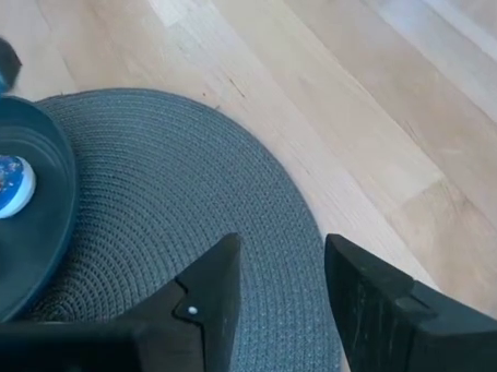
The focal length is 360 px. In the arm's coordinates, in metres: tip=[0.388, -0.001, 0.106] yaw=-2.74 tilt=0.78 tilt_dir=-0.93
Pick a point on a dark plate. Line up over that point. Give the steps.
Dark plate: at (6, 127)
Going straight down, the gripper lands at: (315, 298)
Gap right in the picture ≈ -0.239 m
Gap up in the picture ≈ 0.138 m
Picture right, in the arm's axes = (cos(yaw), sin(yaw)) = (cos(-2.74), sin(-2.74)) = (-0.920, -0.391)
Picture up, in the arm's axes = (-sin(yaw), cos(yaw)) = (0.391, -0.920)
Move = gap right * picture right + gap up * picture up = -0.239 * (-0.920, -0.391) + 0.138 * (0.391, -0.920) = (0.274, -0.034) m
Goal = tip + move = (0.388, -0.001) + (0.274, -0.034) = (0.662, -0.035) m
Distance to move = sqrt(0.274^2 + (-0.034)^2) = 0.276 m
Already lined up (within 0.02 m)? 0.276 >= 0.02, so no
